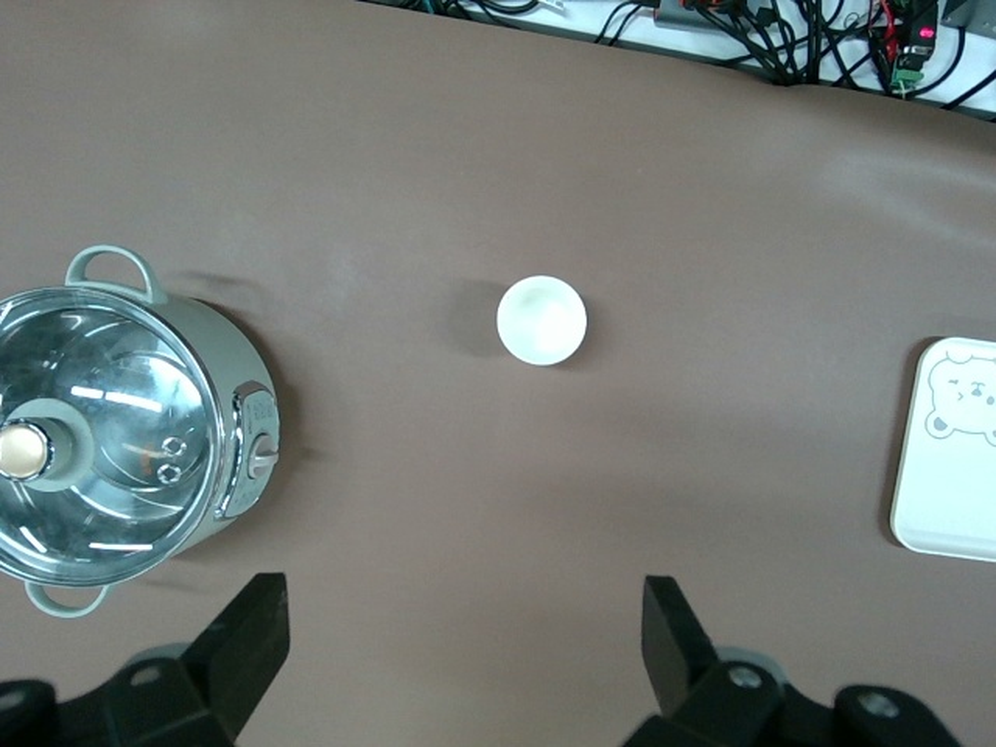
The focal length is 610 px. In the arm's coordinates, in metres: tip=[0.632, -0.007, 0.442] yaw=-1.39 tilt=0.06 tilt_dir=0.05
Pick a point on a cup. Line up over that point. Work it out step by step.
Cup: pixel (540, 312)
Where the gripper would land: (490, 431)
Error right in the image ≈ 0.047 m
Error up in the image ≈ 0.112 m
Image right, in the arm's axes = (cos(yaw), sin(yaw)) = (cos(-1.39), sin(-1.39)) = (0.180, -0.984)
Image up, in the arm's axes = (-sin(yaw), cos(yaw)) = (0.984, 0.180)
Move = error right * image right + error up * image up = 0.047 * (0.180, -0.984) + 0.112 * (0.984, 0.180) = (0.119, -0.026) m
New position = tip + move = (0.632, -0.007) + (0.119, -0.026) = (0.751, -0.033) m
Distance to move = sqrt(0.119^2 + (-0.026)^2) = 0.122 m
Lined up before the move (within 0.02 m)? 0.122 >= 0.02, so no
